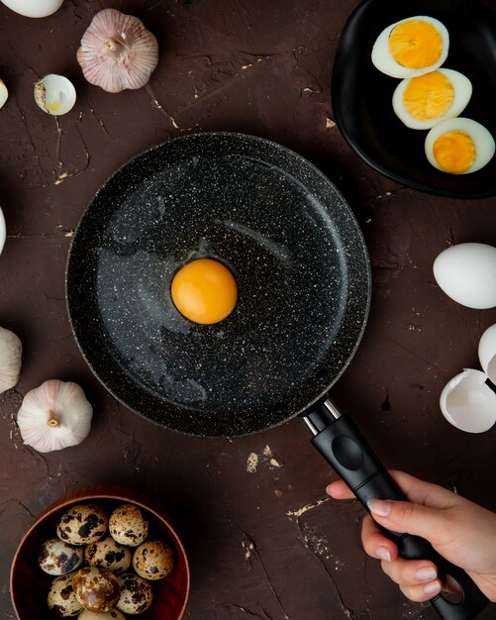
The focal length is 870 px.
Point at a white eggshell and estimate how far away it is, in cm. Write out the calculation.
Position in the image: (54, 94)
Edge pixels: (38, 81), (72, 107)
Span in pixels = √((72 − 38)² + (107 − 81)²) = 43 px
Real span ≈ 3.0 cm
Depth = focal length × real span / span in pixels = 870 × 3.0 / 43 = 60.7 cm
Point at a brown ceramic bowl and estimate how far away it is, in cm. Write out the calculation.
Position in the image: (46, 529)
Edge pixels: (12, 561), (184, 553)
Span in pixels = √((184 − 12)² + (561 − 553)²) = 172 px
Real span ≈ 11.6 cm
Depth = focal length × real span / span in pixels = 870 × 11.6 / 172 = 58.7 cm
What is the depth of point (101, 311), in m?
0.60
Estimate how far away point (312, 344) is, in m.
0.61
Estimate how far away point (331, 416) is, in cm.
57.5
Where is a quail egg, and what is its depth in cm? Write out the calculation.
Position in the image: (82, 524)
Edge pixels: (56, 532), (106, 517)
Span in pixels = √((106 − 56)² + (532 − 517)²) = 52 px
Real span ≈ 3.5 cm
Depth = focal length × real span / span in pixels = 870 × 3.5 / 52 = 58.6 cm
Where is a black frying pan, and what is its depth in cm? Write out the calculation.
Position in the image: (268, 315)
Edge pixels: (126, 164), (470, 616)
Span in pixels = √((470 − 126)² + (616 − 164)²) = 568 px
Real span ≈ 39.3 cm
Depth = focal length × real span / span in pixels = 870 × 39.3 / 568 = 60.2 cm
